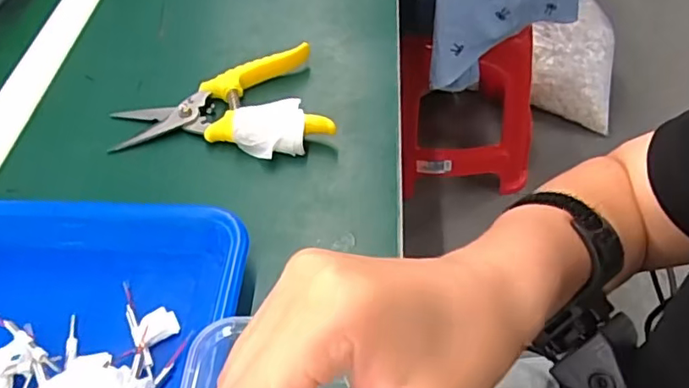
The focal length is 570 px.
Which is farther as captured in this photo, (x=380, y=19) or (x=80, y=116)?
(x=380, y=19)

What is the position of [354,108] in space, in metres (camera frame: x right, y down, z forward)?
(0.008, -0.069, 0.458)

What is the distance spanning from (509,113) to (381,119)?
80.3 centimetres

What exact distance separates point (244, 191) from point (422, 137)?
1143 millimetres

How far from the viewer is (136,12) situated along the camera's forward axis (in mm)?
543

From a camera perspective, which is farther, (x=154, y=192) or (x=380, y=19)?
(x=380, y=19)

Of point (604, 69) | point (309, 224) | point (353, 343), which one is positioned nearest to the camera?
point (353, 343)

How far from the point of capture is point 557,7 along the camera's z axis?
1.028 meters

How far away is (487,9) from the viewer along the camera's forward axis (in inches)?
37.20

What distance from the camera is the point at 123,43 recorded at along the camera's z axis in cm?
51.4

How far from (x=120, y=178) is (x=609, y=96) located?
128.5 centimetres

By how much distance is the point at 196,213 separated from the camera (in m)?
0.353

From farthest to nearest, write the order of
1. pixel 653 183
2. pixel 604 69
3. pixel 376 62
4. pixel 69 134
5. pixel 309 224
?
pixel 604 69 > pixel 376 62 > pixel 69 134 > pixel 309 224 > pixel 653 183

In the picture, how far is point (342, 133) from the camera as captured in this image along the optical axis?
0.431 meters

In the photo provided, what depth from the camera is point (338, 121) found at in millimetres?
446

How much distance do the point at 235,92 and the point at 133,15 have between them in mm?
170

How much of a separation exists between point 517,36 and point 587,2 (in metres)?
0.491

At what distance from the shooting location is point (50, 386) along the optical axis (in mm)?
293

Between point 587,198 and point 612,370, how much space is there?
0.093m

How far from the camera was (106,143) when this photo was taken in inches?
17.10

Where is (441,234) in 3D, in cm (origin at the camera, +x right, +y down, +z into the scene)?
(20.8, 8.6, 121.7)

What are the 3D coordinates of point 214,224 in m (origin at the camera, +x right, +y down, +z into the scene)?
(-0.080, 0.019, 0.349)

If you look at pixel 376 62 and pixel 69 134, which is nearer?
pixel 69 134
